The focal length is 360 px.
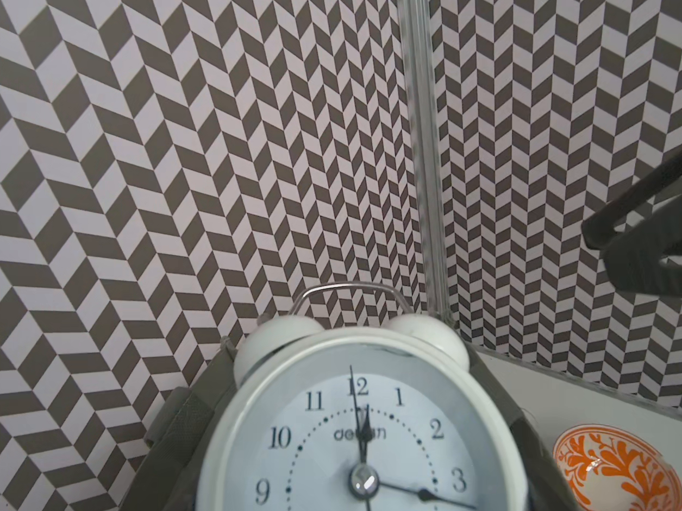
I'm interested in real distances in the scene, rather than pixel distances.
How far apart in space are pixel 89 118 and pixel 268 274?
0.801 feet

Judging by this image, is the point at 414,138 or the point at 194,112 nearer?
the point at 194,112

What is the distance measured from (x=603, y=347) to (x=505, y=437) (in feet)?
2.095

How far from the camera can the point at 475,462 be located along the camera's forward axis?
91mm

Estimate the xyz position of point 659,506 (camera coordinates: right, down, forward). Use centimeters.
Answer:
(31.6, 23.4, 37.4)

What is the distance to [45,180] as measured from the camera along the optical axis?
273 millimetres

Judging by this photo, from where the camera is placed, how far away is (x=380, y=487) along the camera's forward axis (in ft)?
0.286

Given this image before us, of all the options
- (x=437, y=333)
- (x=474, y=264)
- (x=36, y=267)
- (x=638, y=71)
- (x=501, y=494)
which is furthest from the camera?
(x=474, y=264)

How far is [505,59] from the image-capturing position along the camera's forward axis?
1.692 ft

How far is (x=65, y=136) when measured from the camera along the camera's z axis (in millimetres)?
278

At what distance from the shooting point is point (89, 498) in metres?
0.340

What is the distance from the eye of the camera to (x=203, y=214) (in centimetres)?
37.9

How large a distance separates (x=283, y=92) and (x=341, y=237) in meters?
0.212

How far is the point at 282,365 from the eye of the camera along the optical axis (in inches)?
3.72

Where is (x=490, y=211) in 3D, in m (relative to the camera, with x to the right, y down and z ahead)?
(0.251, -0.069, 0.625)

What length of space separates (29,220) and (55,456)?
7.79 inches

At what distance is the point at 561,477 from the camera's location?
0.174 m

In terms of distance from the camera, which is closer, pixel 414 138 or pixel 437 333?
pixel 437 333

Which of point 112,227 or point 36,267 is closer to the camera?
point 36,267

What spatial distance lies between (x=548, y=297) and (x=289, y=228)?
1.472 ft

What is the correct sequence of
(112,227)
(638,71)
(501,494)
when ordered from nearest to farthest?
(501,494) < (112,227) < (638,71)

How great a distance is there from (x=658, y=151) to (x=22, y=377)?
695mm

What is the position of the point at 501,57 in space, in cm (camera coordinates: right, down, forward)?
(22.3, -25.8, 51.6)
